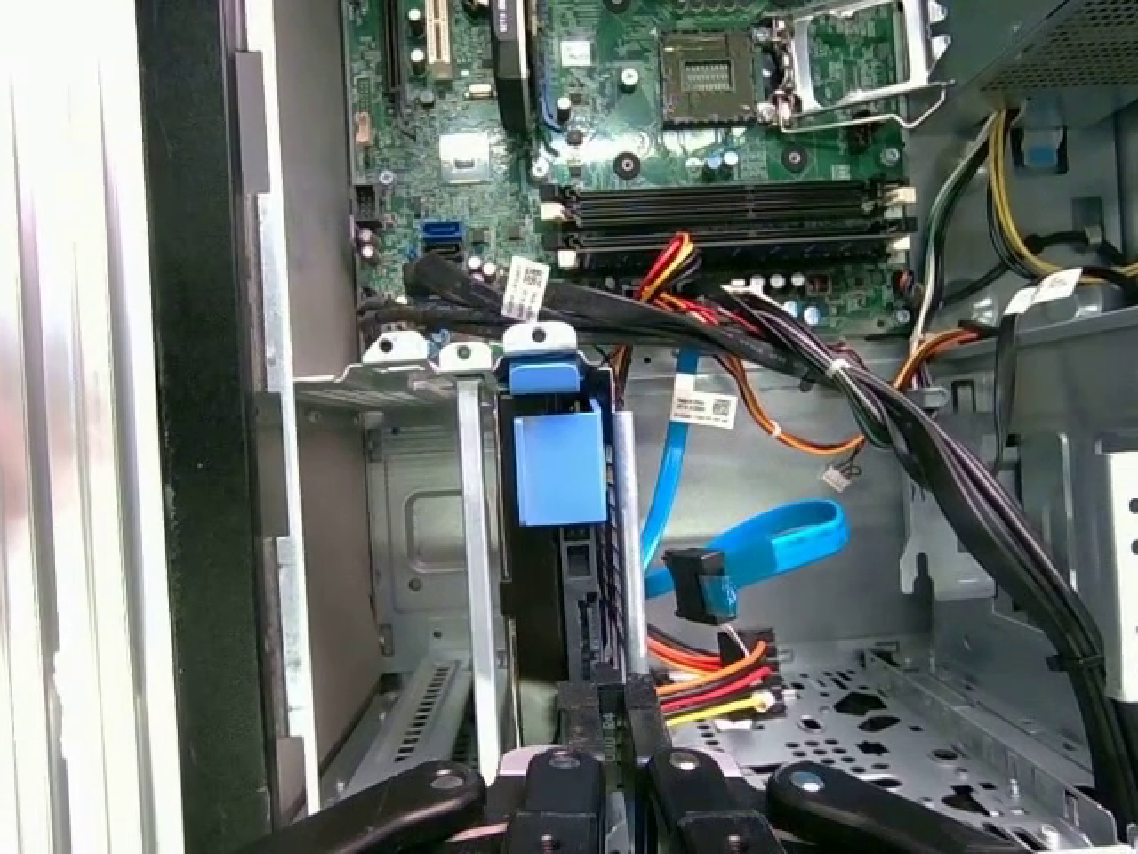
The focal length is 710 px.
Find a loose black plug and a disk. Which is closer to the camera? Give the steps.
Loose black plug: at (697, 584), depth ≈ 21.0 cm
Disk: at (560, 467), depth ≈ 16.8 cm
Comparison: 16.8 < 21.0
Closer to the camera: disk
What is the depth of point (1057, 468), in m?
0.231
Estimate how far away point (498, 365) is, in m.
0.167
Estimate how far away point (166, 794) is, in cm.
31.8
